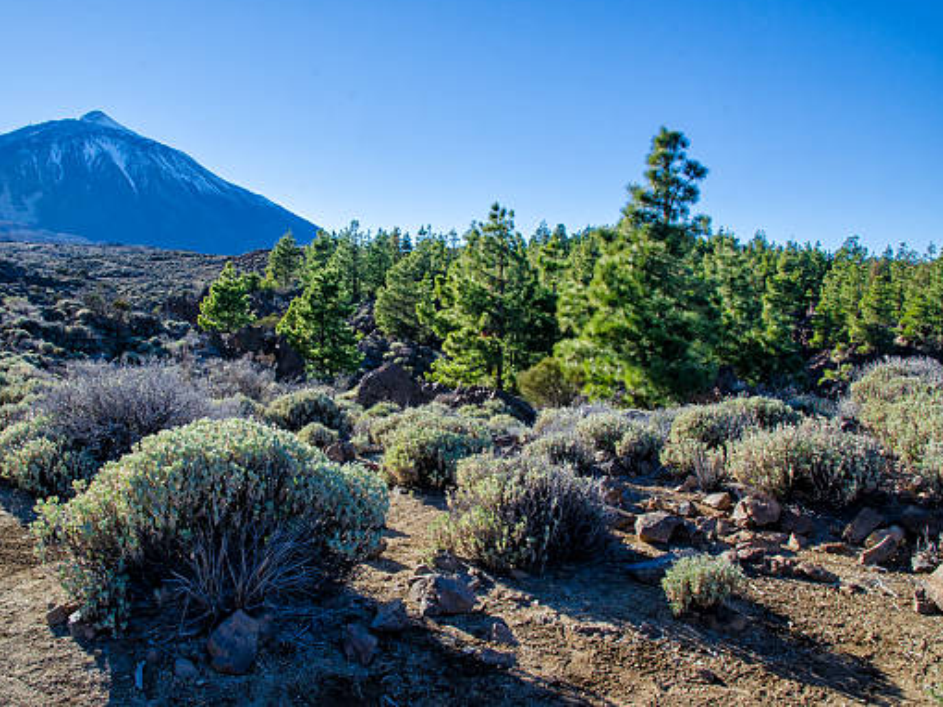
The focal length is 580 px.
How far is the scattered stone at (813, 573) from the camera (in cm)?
362.5
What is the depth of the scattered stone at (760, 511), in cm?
444.5
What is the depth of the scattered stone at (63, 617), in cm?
288.3
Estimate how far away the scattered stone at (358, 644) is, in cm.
274.8
